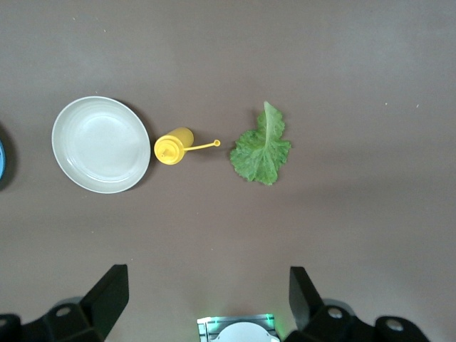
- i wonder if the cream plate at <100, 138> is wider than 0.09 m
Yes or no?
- yes
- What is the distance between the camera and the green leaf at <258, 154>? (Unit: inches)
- 22.2 in
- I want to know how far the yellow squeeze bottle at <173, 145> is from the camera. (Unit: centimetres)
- 42.4 cm
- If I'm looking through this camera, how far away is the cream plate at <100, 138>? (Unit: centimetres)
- 56.8 cm
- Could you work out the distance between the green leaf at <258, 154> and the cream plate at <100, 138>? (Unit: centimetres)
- 32.8 cm
